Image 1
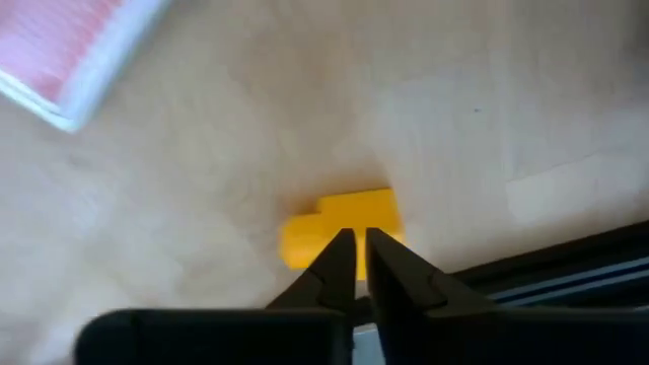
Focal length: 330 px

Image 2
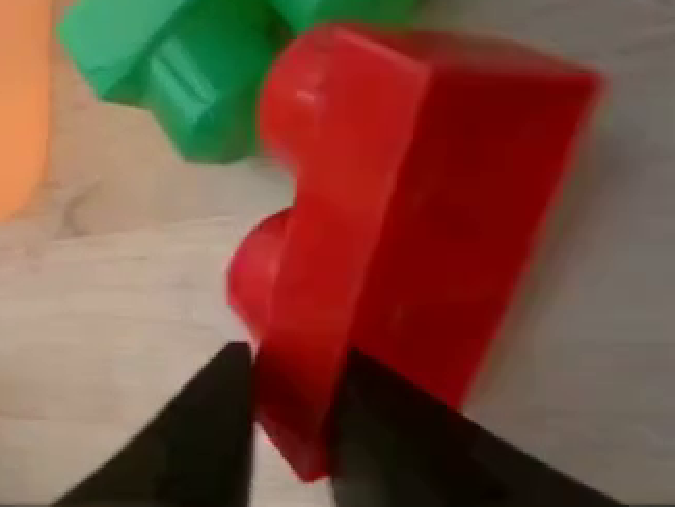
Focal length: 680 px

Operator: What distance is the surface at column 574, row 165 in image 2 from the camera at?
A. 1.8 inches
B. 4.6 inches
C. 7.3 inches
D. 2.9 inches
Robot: B
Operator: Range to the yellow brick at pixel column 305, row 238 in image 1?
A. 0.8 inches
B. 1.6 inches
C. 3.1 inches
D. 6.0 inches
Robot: D
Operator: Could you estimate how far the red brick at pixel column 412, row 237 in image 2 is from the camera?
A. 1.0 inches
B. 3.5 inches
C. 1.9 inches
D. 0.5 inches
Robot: B
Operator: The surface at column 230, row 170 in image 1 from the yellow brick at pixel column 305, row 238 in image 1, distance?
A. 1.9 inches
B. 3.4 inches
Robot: A
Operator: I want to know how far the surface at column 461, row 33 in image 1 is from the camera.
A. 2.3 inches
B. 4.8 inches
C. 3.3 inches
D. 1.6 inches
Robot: B
